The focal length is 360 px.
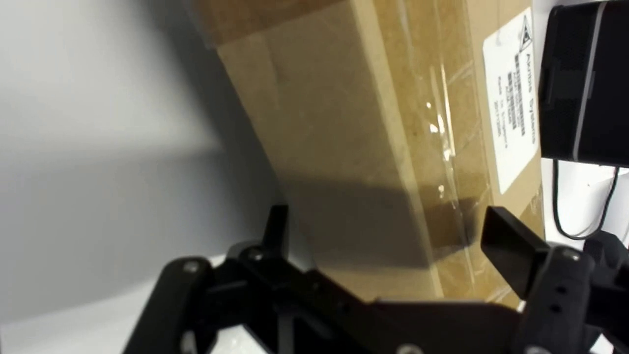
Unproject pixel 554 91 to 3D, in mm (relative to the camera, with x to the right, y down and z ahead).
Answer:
(191, -70, 291)

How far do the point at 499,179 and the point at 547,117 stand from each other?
16.6 centimetres

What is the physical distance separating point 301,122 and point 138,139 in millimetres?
57

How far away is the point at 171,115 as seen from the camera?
12.9 cm

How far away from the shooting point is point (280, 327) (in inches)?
3.83

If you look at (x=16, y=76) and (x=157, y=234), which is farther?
(x=157, y=234)

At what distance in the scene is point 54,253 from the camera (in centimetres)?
11.6

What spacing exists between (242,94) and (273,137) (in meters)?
0.017

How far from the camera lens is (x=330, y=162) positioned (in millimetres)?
124

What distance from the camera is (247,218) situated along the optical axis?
0.156 meters

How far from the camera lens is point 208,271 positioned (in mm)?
107

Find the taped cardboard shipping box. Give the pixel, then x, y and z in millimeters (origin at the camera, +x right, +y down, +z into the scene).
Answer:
(383, 140), at (21, -12, 116)

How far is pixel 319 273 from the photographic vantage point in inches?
3.90

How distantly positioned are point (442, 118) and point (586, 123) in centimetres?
21.6

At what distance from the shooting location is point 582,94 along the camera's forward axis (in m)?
0.276

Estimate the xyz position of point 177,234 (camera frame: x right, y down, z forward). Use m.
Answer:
(-0.053, 0.021, 0.139)

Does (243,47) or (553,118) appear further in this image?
(553,118)

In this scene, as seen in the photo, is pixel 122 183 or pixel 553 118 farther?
pixel 553 118
